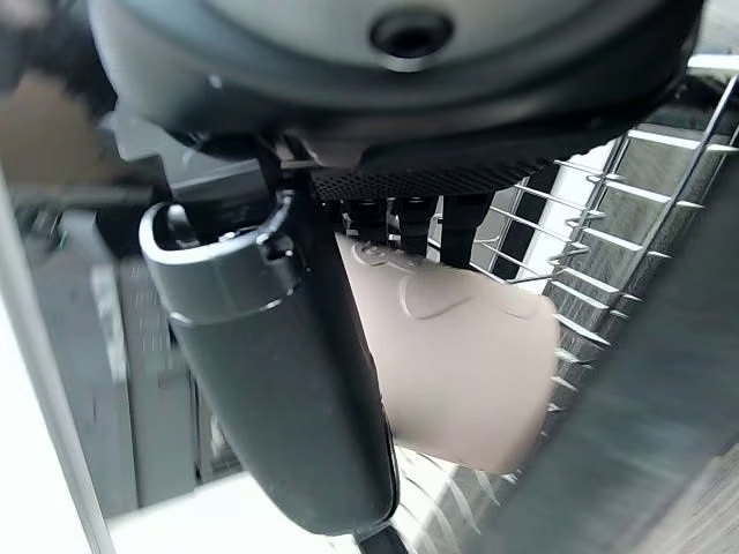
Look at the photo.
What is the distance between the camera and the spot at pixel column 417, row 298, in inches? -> Estimated at 5in.
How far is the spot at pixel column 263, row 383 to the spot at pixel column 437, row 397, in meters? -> approx 0.07m
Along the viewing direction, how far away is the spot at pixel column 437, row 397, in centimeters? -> It's about 11cm away.
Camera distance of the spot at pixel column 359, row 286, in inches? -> The depth is 5in.
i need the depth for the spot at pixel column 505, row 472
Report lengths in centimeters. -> Around 11cm.
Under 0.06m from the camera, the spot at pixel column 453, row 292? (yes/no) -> no
